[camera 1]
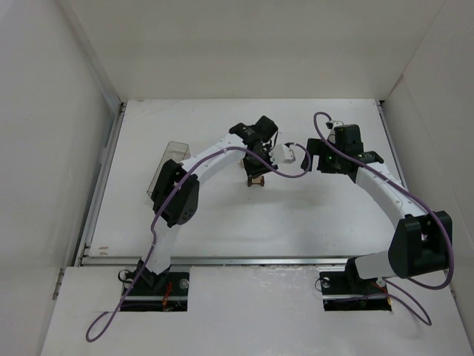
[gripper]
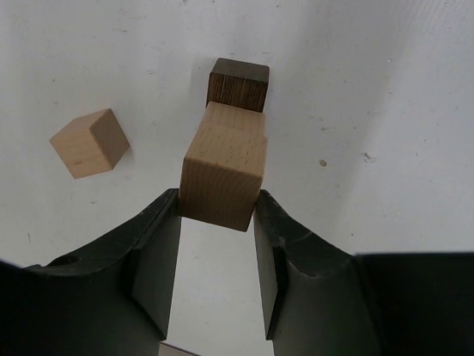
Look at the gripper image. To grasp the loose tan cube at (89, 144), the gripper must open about 4 centimeters.
